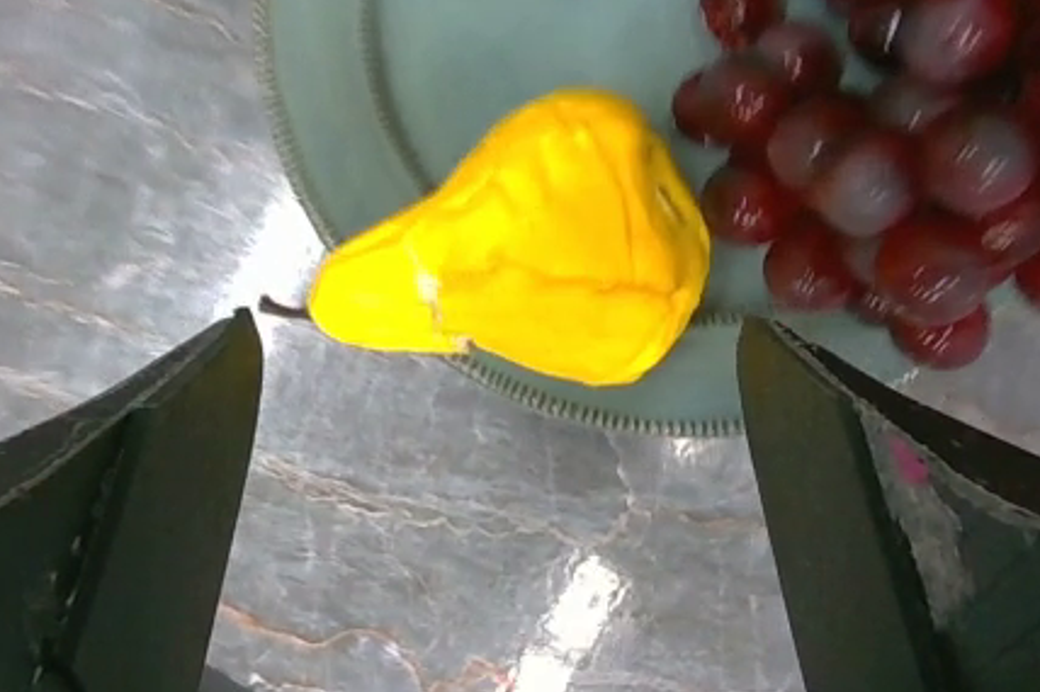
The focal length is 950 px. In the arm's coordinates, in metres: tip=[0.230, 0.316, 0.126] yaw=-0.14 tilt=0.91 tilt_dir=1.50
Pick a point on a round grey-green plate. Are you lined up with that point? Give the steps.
Round grey-green plate: at (443, 37)
Going straight down, the gripper lands at: (520, 319)
Gap right in the picture: about -0.023 m
Gap up in the picture: about 0.070 m
Picture right, in the arm's axes = (cos(yaw), sin(yaw)) = (cos(-0.14), sin(-0.14)) = (0.990, -0.140)
Picture up, in the arm's axes = (-sin(yaw), cos(yaw)) = (0.140, 0.990)
Move = gap right * picture right + gap up * picture up = -0.023 * (0.990, -0.140) + 0.070 * (0.140, 0.990) = (-0.013, 0.073) m
New position = tip + move = (0.230, 0.316) + (-0.013, 0.073) = (0.217, 0.389) m
Distance to move = sqrt((-0.013)^2 + 0.073^2) = 0.074 m
Lined up (within 0.02 m)? 0.074 >= 0.02, so no
